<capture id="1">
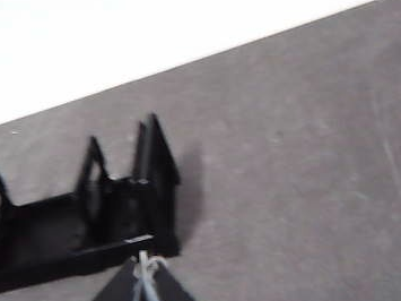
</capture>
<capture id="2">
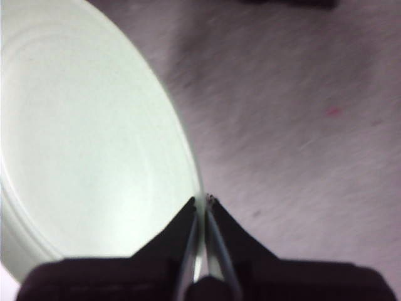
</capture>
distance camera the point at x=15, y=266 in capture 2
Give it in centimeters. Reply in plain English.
About 18.9 cm from the camera.
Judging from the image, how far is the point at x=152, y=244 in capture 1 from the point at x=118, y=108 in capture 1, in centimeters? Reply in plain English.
Around 34.0 cm, point to point.
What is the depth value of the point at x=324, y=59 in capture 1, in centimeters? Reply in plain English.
The camera is 64.4 cm from the point at x=324, y=59 in capture 1.
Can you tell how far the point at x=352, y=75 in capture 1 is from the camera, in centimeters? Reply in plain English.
The camera is 58.9 cm from the point at x=352, y=75 in capture 1.
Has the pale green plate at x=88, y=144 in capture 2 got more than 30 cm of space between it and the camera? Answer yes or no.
no
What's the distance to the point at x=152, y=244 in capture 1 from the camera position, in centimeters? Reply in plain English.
Approximately 41.7 cm.
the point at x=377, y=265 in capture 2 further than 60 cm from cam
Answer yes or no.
no
